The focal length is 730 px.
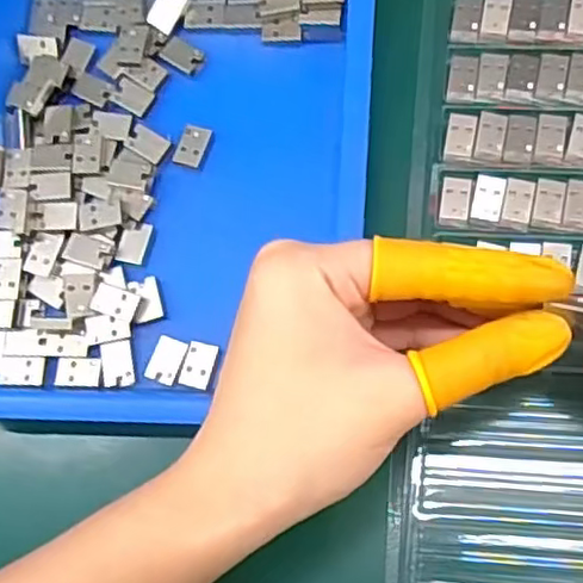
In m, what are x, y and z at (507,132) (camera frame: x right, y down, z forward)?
(0.089, -0.064, 0.300)

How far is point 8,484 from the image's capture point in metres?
0.30

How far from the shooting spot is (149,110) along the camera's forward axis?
0.34 m

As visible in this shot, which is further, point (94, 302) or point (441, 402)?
point (94, 302)

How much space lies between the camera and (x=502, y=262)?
0.21 metres

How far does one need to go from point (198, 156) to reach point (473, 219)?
11.9 cm

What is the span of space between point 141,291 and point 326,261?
0.12 m

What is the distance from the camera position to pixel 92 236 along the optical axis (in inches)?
12.56

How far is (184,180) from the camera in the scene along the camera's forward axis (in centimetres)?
32.5

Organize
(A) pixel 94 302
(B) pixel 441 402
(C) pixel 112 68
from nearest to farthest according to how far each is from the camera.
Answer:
(B) pixel 441 402
(A) pixel 94 302
(C) pixel 112 68

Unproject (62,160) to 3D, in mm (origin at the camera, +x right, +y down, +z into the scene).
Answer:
(-93, -52, 331)

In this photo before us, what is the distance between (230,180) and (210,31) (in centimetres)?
6.9

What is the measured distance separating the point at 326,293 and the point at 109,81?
18.6cm

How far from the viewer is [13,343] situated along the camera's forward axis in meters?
0.32

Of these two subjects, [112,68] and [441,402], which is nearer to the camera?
[441,402]

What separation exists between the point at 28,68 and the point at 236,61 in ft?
0.29

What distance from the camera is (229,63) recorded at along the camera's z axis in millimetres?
338

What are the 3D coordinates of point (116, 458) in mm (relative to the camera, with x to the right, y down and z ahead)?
(-69, 68, 301)

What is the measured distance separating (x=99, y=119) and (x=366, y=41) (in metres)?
0.12

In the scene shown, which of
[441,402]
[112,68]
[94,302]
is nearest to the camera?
[441,402]

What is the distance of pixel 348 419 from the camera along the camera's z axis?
0.659 ft

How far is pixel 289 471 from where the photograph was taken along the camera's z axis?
20.0cm
